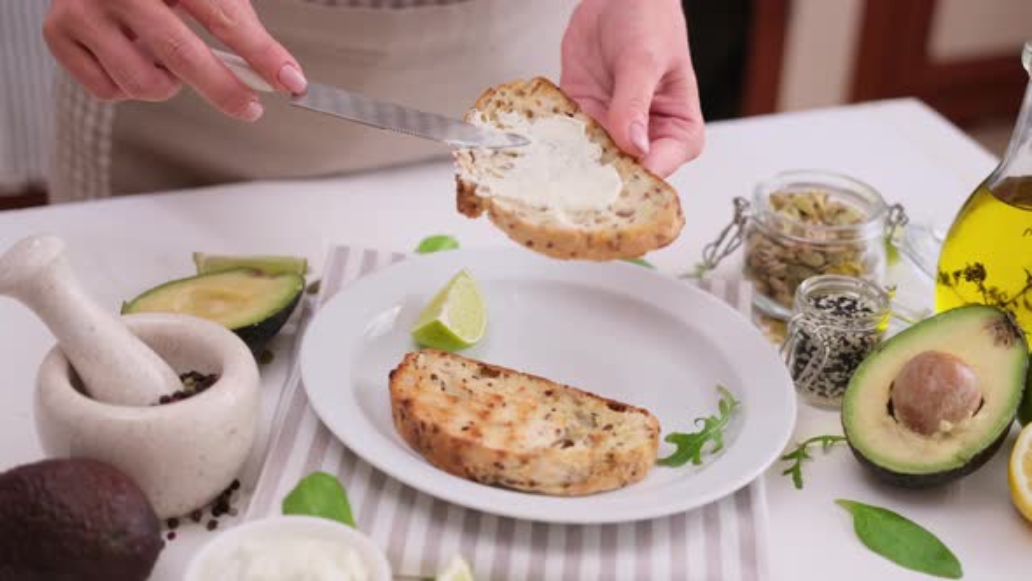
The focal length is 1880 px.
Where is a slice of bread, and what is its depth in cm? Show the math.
Location: (516, 427)
Endpoints: (390, 396), (653, 462)
Size in the image = √((653 - 390)² + (462 - 396)²) = 271 px
Actual size ≈ 13.9 cm
Distance = focal length · actual size / size in the image = 1880 · 13.9 / 271 = 96.4 cm
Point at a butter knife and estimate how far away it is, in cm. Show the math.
Location: (380, 112)
Endpoints: (212, 49), (523, 144)
Size in the image = √((523 - 212)² + (144 - 49)²) = 325 px
Actual size ≈ 17.6 cm
Distance = focal length · actual size / size in the image = 1880 · 17.6 / 325 = 101.8 cm
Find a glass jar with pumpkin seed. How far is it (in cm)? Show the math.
Location: (807, 235)
Endpoints: (704, 261), (901, 210)
Size in the image = √((901 - 704)² + (261 - 210)²) = 203 px
Actual size ≈ 12.4 cm
Distance = focal length · actual size / size in the image = 1880 · 12.4 / 203 = 114.8 cm
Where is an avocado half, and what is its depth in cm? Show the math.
Location: (230, 301)
Endpoints: (125, 303), (296, 303)
Size in the image = 296 - 125 = 171 px
Actual size ≈ 9.6 cm
Distance = focal length · actual size / size in the image = 1880 · 9.6 / 171 = 105.5 cm
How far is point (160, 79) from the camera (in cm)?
102.4
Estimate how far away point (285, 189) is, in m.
1.244
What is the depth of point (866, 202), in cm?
117.2
